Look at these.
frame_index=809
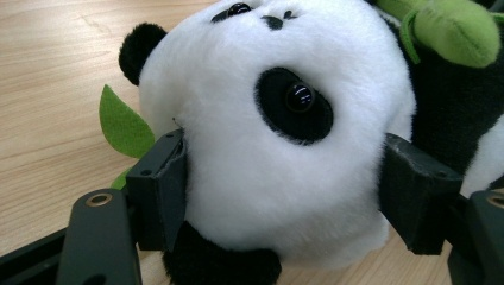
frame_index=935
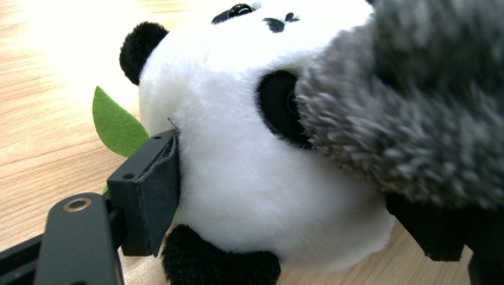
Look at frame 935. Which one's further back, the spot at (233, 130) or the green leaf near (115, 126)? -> green leaf near (115, 126)
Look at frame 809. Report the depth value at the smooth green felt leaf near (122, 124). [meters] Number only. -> 0.130
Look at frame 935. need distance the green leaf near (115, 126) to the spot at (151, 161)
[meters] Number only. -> 0.070
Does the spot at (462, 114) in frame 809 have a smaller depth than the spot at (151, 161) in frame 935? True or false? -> false
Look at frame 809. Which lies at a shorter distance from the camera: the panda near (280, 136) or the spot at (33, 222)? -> panda near (280, 136)
